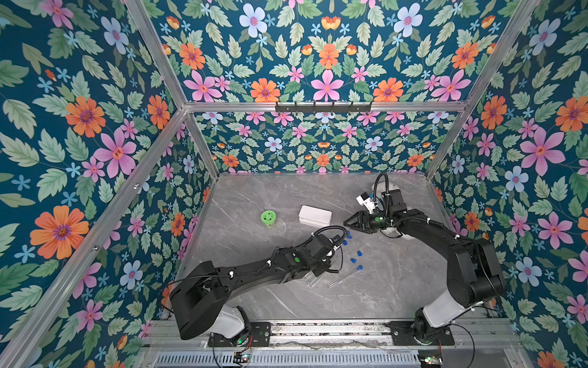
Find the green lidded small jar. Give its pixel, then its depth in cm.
(268, 217), 99.3 cm
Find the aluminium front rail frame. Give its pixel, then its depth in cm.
(510, 336), 75.6 cm
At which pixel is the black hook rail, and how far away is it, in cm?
(351, 107), 93.4 cm
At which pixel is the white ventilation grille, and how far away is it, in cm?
(337, 358), 71.4 cm
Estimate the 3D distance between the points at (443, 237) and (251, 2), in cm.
87.2
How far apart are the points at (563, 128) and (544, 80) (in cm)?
16.1
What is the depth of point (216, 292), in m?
0.427
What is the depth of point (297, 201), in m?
1.116
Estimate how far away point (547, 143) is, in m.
0.650
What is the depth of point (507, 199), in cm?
79.1
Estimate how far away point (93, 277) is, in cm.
58.8
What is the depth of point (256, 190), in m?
1.163
